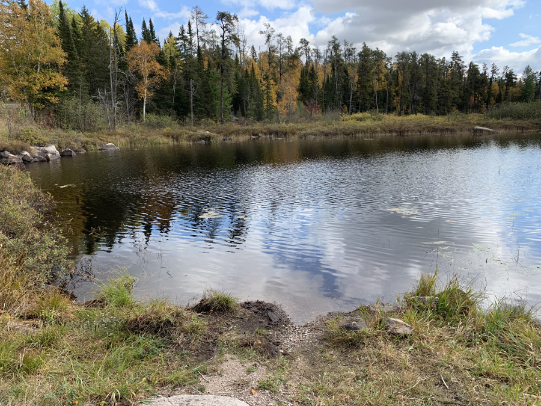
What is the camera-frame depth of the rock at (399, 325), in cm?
393.2
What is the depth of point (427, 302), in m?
4.588
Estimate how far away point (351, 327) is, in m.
4.061
